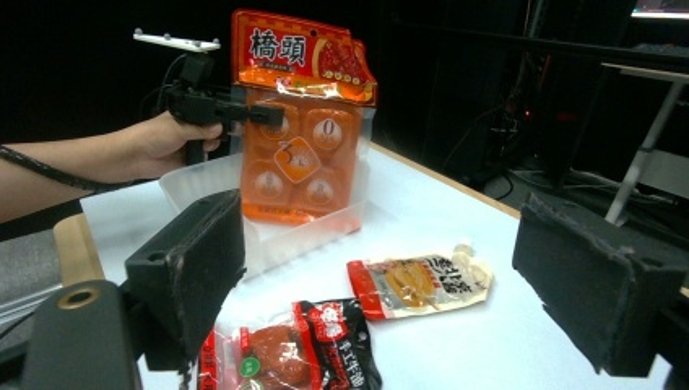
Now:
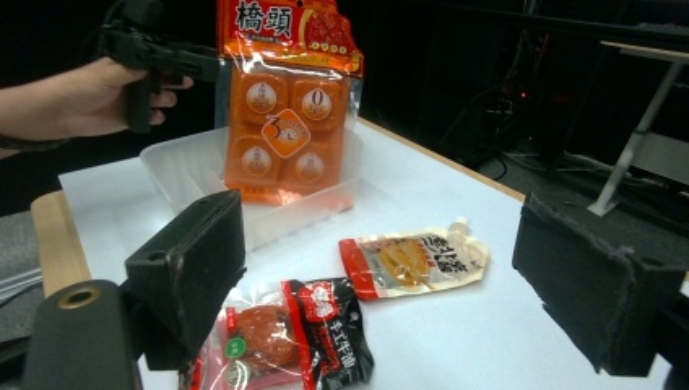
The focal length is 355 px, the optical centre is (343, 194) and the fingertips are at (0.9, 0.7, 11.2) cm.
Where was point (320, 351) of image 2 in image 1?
[330, 370]
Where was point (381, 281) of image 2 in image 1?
[387, 302]
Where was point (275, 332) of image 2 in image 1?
[287, 351]
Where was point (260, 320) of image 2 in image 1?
[273, 340]
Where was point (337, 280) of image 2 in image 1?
[345, 301]
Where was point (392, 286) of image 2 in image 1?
[398, 307]
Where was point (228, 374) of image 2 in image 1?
out of view
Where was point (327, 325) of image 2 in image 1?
[336, 345]
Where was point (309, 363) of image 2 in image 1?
[320, 382]
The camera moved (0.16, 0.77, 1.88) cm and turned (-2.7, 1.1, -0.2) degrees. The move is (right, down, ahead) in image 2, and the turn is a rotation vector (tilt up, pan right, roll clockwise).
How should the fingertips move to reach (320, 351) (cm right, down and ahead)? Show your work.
Same point in image 1: (330, 370)
Lens distortion: small
Without the rotation = (330, 370) rotated by (2.7, -1.1, 0.2) degrees = (323, 350)
Shift in x = 323 − 320 = 3 px, too small to triangulate
Depth by eye ≈ 28.5 cm
Right of the camera = (x − centre x) × depth / focal length = (320 − 343) × 28.5 / 355 = -1.8 cm
Down from the camera = (y − centre y) × depth / focal length = (351 − 194) × 28.5 / 355 = 12.6 cm
Offset = (right, down, depth) − fingertips = (-1.8, 12.6, 28.5) − (0.9, 0.7, 11.2) = (-2.7, 11.9, 17.3) cm
Between the fingers? no
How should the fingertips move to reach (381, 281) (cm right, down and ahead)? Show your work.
Same point in image 1: (387, 302)
Lens distortion: small
Without the rotation = (387, 302) rotated by (2.7, -1.1, 0.2) degrees = (379, 284)
Shift in y = 284 − 281 = 3 px, too small to triangulate
Depth by eye ≈ 34.6 cm
Right of the camera = (x − centre x) × depth / focal length = (381 − 343) × 34.6 / 355 = 3.7 cm
Down from the camera = (y − centre y) × depth / focal length = (281 − 194) × 34.6 / 355 = 8.5 cm
Offset = (right, down, depth) − fingertips = (3.7, 8.5, 34.6) − (0.9, 0.7, 11.2) = (2.8, 7.8, 23.4) cm
Between the fingers? no
